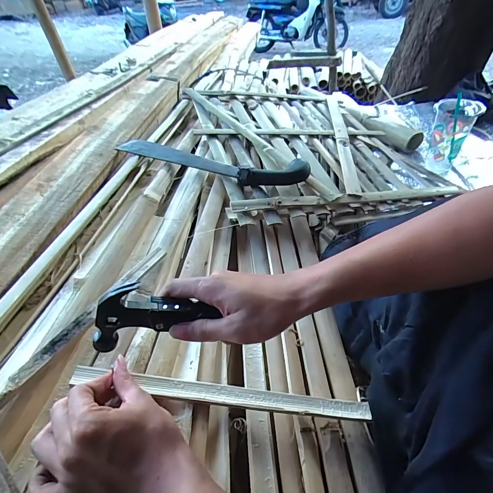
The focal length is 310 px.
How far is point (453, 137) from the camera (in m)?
0.689
